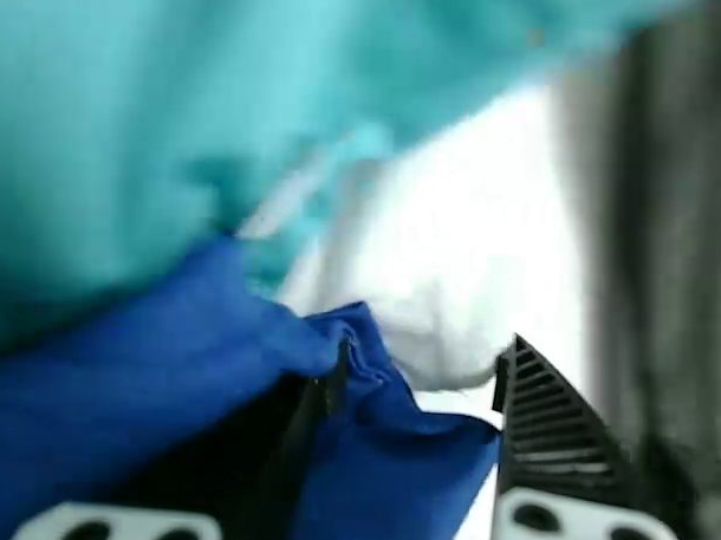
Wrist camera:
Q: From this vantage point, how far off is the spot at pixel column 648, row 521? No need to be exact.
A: 8 centimeters
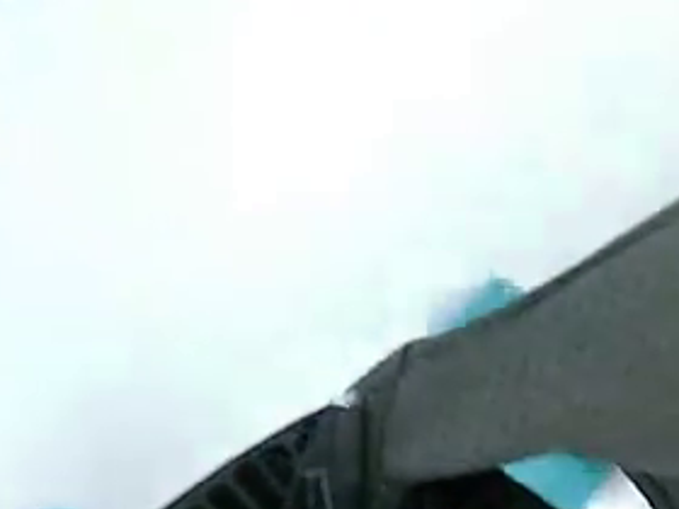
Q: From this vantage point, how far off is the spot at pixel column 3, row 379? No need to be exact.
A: 38 centimeters
